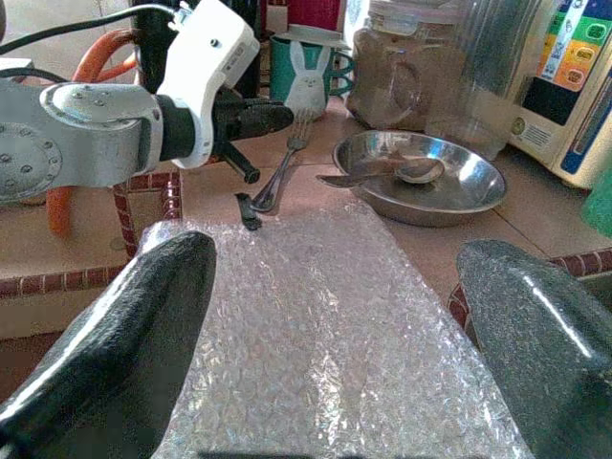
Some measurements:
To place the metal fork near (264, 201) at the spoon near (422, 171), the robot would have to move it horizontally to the right in the image.
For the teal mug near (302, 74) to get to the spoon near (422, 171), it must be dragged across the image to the right.
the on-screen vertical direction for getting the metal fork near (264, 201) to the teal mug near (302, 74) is up
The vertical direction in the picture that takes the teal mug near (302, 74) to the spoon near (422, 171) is down.
